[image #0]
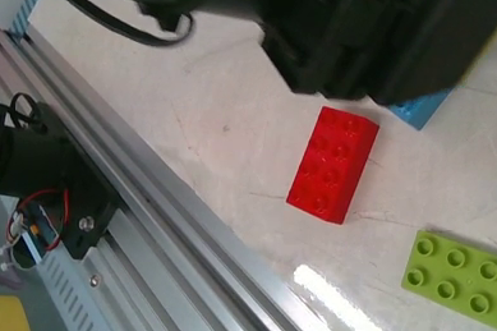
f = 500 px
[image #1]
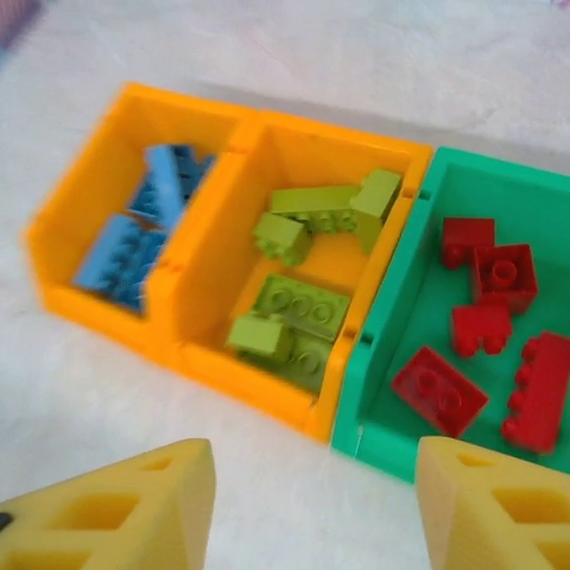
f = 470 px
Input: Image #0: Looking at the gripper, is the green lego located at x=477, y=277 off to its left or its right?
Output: right
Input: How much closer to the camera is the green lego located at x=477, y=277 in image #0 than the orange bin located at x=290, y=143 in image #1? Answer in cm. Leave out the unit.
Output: 8
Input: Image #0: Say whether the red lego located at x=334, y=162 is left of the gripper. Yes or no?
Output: No
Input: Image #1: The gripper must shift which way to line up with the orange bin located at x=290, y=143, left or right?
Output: left
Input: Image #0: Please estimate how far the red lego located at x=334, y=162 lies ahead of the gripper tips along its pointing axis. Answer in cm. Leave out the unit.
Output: 19
